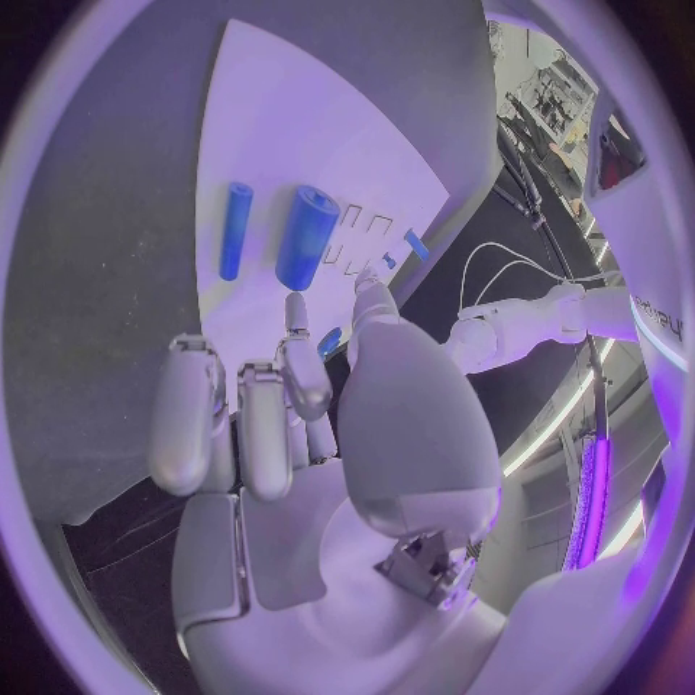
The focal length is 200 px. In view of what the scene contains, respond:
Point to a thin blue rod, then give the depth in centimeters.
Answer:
(235, 228), 9.1 centimeters

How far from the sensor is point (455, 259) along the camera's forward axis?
0.64 m

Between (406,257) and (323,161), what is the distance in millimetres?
298

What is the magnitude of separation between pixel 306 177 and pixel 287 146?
2.6cm

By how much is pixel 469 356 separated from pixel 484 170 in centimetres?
36.2

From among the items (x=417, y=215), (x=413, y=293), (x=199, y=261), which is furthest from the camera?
(x=413, y=293)

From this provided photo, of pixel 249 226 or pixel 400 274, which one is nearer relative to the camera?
pixel 249 226

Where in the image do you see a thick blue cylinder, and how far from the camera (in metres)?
(306, 236), 0.120 metres

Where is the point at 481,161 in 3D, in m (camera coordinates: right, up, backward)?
(0.293, 0.306, -0.269)

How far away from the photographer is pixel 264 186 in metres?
0.10

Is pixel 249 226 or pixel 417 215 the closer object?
pixel 249 226

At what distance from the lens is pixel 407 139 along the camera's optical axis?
0.14 m

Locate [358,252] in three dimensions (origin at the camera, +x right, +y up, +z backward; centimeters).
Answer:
(2.0, 8.0, -19.9)

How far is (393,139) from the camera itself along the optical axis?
131 millimetres

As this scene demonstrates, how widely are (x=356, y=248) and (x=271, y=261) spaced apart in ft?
0.29

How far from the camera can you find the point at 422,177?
0.20 meters

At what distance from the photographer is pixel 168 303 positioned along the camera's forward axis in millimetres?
106

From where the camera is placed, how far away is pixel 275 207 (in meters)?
0.12

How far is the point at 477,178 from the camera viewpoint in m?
0.32
